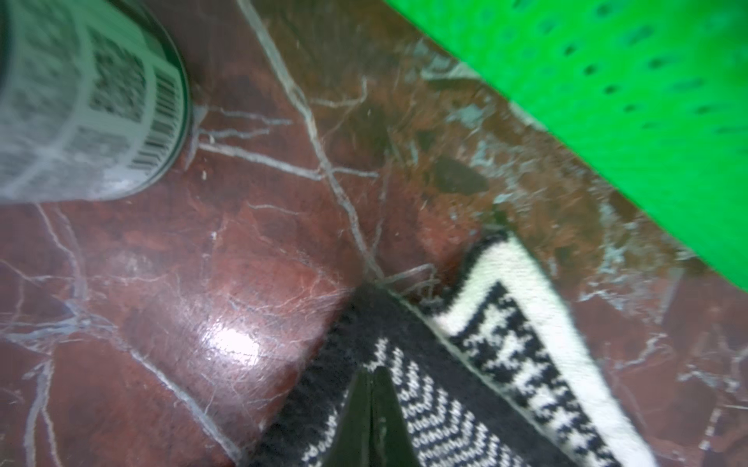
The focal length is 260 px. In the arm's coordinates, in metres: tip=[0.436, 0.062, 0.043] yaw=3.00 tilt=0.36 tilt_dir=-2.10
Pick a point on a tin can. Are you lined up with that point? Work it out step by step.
Tin can: pixel (94, 96)
Spot straight below the gripper: (364, 339)
Error right in the picture ≈ -0.070 m
Error up in the picture ≈ 0.085 m
Picture right, in the arm's axes = (cos(yaw), sin(yaw)) = (cos(3.00), sin(3.00)) = (-0.990, 0.141)
Picture up, in the arm's axes = (-sin(yaw), cos(yaw)) = (-0.141, -0.990)
Move = error right · picture right + error up · picture up = -0.070 · (-0.990, 0.141) + 0.085 · (-0.141, -0.990) = (0.057, -0.094) m
Target = tip + move = (0.436, 0.062) + (0.057, -0.094) = (0.493, -0.032) m
Length of the move = √(0.057² + (-0.094)²) = 0.110 m
Lined up (within 0.02 m)? 0.110 ≥ 0.02, so no
